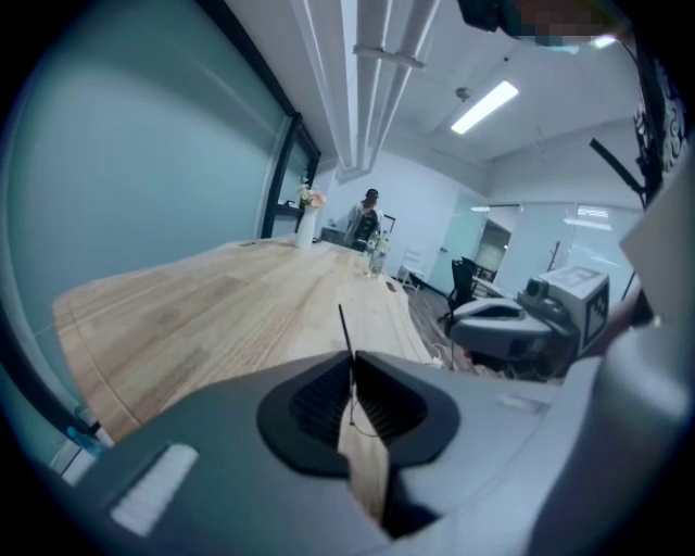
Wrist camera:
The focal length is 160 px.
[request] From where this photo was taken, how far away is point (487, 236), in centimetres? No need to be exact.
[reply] 333 cm.
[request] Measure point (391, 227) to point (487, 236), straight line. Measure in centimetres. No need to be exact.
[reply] 263 cm.
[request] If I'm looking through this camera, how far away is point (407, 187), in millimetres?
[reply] 3146 mm.
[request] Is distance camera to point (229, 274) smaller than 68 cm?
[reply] Yep.
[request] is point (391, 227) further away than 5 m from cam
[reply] Nope.
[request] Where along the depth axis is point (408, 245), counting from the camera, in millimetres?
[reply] 3481 mm.
